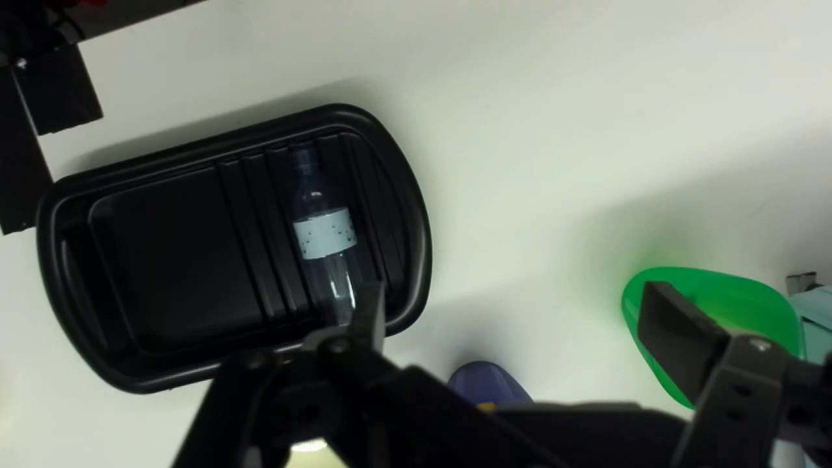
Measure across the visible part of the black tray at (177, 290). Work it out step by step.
Actual span ≈ 25.8 cm
Edge pixels: (49, 297), (423, 204)
Span in pixels = sqrt((423 - 49)^2 + (297 - 204)^2) = 385 px
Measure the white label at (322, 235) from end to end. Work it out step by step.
Actual span ≈ 3.5 cm
Edge pixels: (298, 242), (352, 227)
Span in pixels = sqrt((352 - 298)^2 + (242 - 227)^2) = 56 px
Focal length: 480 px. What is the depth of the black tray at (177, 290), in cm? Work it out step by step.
Depth = focal length * actual span / span in pixels = 480 * 25.8 / 385 = 32.2 cm
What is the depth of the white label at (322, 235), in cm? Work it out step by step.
Depth = focal length * actual span / span in pixels = 480 * 3.5 / 56 = 30.0 cm
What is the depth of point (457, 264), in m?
0.339
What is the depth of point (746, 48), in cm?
30.3
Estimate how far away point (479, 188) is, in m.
0.327
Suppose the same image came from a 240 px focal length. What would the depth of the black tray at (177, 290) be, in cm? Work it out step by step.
Depth = focal length * actual span / span in pixels = 240 * 25.8 / 385 = 16.1 cm
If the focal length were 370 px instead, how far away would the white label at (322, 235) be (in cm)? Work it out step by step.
Depth = focal length * actual span / span in pixels = 370 * 3.5 / 56 = 23.1 cm
